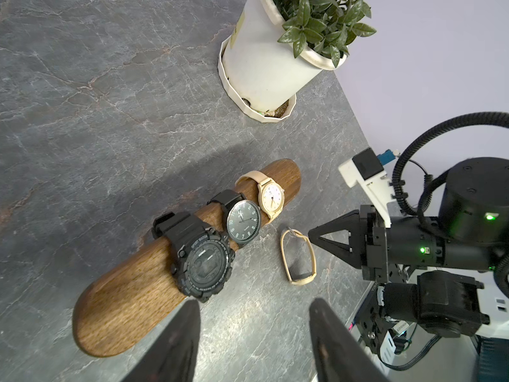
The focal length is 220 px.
What's the approach-axis offset to the brown wooden stand seen at 123,305 from the fingertips? Roughly is fine.

About 37 millimeters.

I need to know whether the beige watch seen at 270,190 is less than 80 millimeters from the hand's fingertips.

no

My fingers vs the brown wooden stand seen at 123,305: how far apart, left to right? Roughly is fine.

Something like 88 millimeters left.

